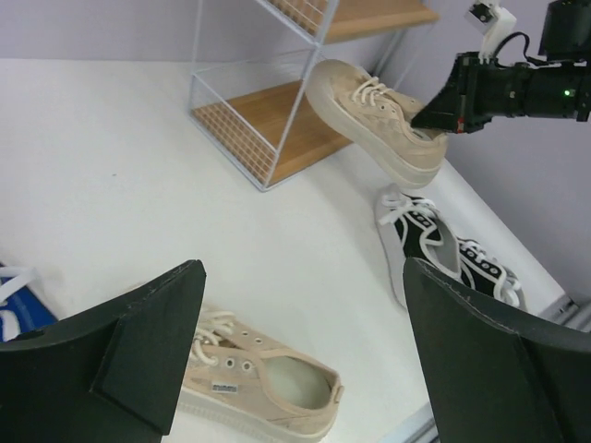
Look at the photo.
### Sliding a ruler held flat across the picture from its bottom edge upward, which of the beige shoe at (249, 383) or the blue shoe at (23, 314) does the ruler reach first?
the beige shoe

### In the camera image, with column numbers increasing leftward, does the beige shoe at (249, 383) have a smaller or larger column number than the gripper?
larger

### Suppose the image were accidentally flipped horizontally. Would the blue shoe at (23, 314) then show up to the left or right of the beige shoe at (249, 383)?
right

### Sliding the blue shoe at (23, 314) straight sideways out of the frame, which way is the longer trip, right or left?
right

